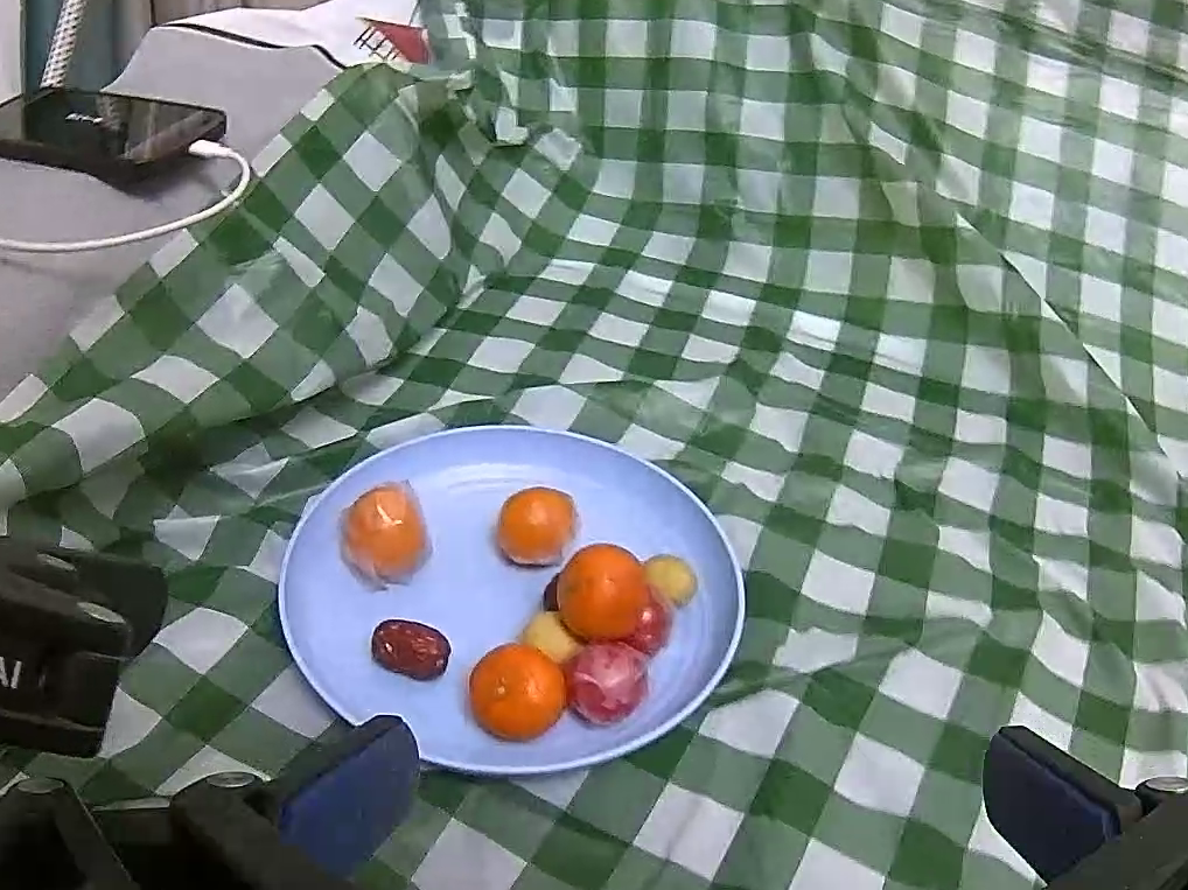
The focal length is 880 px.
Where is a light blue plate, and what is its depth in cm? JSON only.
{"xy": [466, 472], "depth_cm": 41.9}
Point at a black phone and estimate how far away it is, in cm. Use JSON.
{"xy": [92, 125], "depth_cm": 33.3}
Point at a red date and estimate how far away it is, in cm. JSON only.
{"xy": [410, 647], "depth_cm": 32.8}
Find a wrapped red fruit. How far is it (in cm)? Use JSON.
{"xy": [608, 682], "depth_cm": 32.3}
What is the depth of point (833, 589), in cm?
41.8
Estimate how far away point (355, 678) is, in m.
0.327
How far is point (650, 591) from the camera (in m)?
0.342
